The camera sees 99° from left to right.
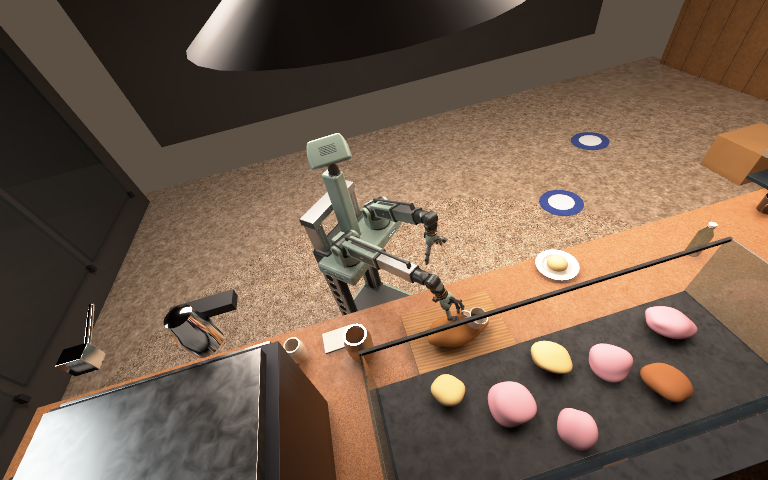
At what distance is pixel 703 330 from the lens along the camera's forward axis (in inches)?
59.65

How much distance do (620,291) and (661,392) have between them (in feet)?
1.825

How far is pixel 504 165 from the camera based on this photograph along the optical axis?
4240 mm

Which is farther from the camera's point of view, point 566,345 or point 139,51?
point 139,51

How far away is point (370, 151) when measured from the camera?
5009mm

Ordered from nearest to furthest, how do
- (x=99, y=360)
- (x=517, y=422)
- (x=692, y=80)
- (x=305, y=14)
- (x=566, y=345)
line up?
(x=305, y=14) → (x=99, y=360) → (x=517, y=422) → (x=566, y=345) → (x=692, y=80)

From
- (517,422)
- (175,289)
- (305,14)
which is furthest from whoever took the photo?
(175,289)

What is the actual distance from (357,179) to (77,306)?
131.21 inches

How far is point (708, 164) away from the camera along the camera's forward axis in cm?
360.4

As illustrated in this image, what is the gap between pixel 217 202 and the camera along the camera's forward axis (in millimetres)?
4704

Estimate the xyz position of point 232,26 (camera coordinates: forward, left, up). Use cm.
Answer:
(33.0, 15.1, 21.3)

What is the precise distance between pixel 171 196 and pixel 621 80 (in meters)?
7.284

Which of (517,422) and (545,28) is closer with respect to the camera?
(517,422)

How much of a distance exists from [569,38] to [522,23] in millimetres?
1214

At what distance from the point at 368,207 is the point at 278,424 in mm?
1347

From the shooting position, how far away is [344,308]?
2.569m

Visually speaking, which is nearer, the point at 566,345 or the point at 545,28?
the point at 566,345

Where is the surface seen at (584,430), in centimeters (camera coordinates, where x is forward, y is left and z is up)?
(127.3, -77.1, -73.3)

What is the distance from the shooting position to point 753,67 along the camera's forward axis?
433.9 centimetres

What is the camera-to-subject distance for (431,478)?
129.4cm

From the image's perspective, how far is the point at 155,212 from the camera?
4780mm

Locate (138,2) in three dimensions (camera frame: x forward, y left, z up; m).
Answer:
(4.900, 3.635, 3.517)

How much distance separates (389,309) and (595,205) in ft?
9.320
